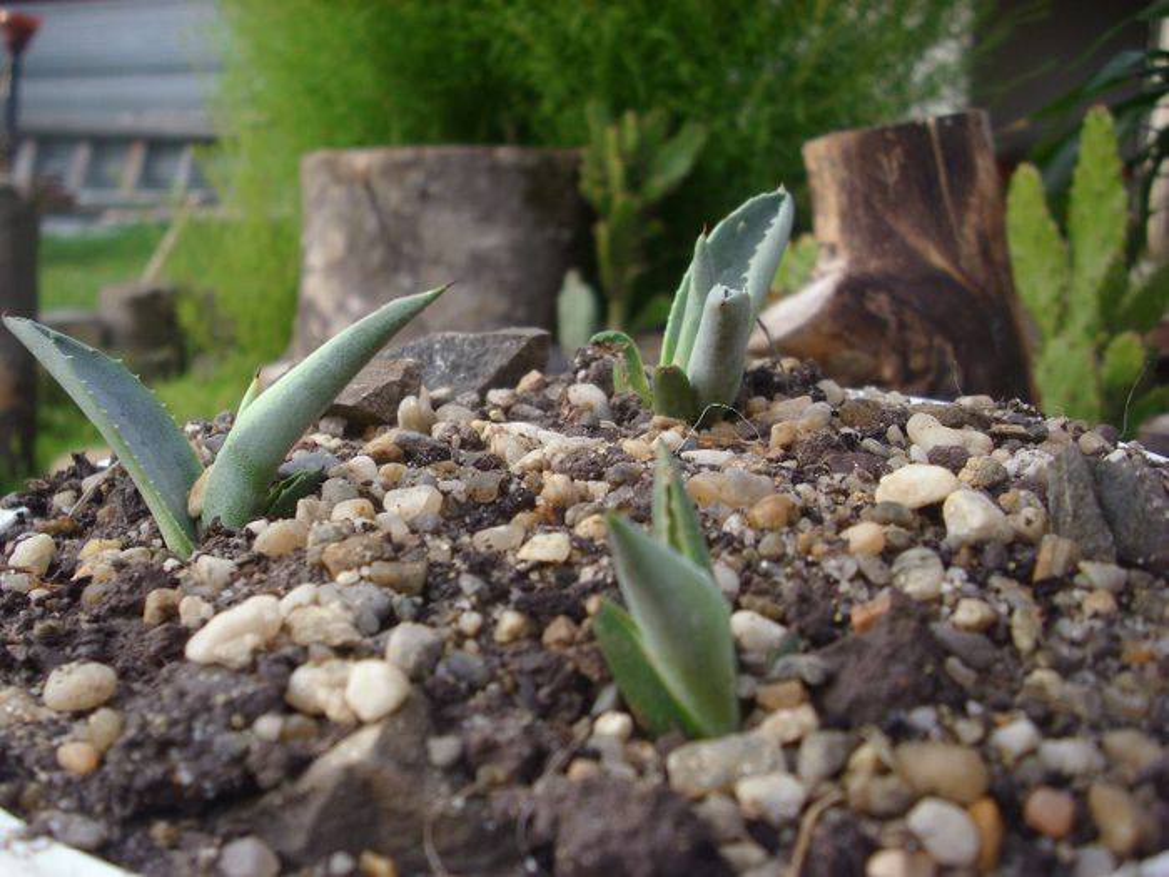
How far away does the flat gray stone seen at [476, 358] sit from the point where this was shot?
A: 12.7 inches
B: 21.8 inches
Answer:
B
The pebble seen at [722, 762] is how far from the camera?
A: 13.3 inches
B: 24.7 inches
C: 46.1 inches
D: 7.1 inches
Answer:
A
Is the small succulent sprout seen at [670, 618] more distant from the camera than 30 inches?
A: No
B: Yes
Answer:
A
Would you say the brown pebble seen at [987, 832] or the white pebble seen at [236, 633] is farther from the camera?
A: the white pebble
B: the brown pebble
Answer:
A
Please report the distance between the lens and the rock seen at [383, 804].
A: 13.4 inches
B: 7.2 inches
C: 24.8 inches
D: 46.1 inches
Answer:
A
